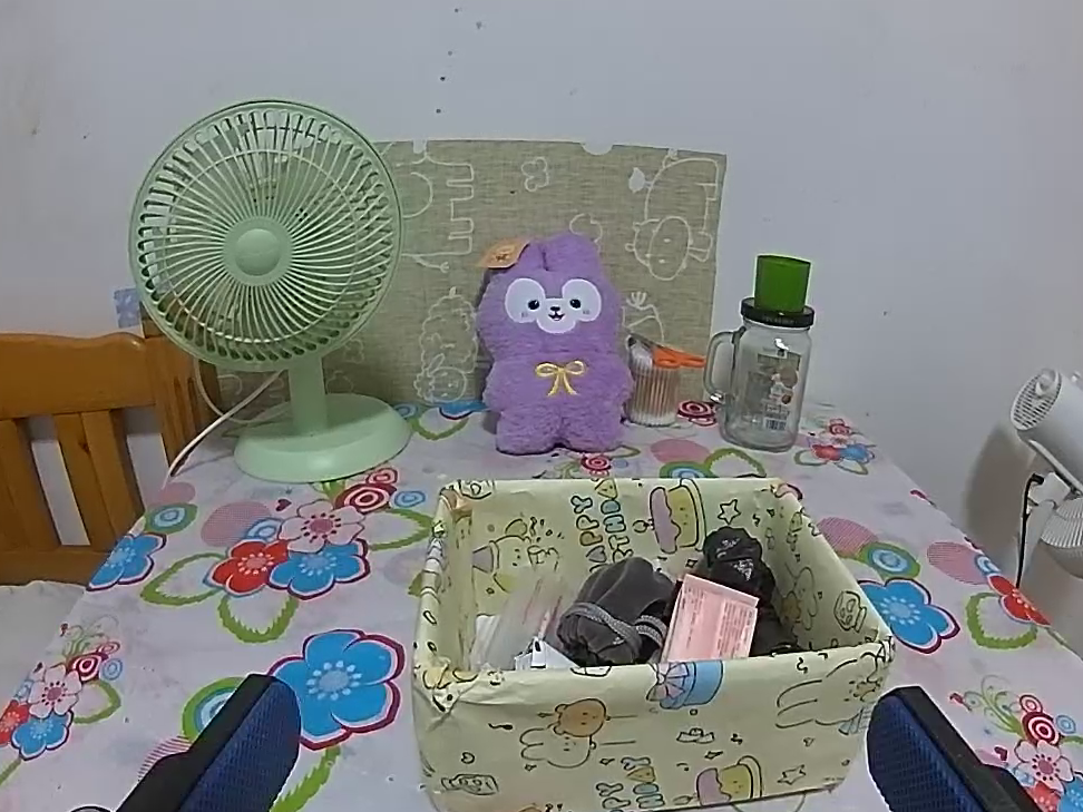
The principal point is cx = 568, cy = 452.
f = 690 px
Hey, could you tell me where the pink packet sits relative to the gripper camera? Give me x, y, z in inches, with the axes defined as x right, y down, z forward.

(2.4, 2.5, 12.2)

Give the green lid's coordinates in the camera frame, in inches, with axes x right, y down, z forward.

(7.5, -7.3, 23.6)

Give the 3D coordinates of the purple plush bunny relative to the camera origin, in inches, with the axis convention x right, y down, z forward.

(-0.8, -4.9, 24.3)

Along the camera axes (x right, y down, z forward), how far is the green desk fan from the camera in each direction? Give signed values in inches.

(-8.8, -5.7, 17.9)

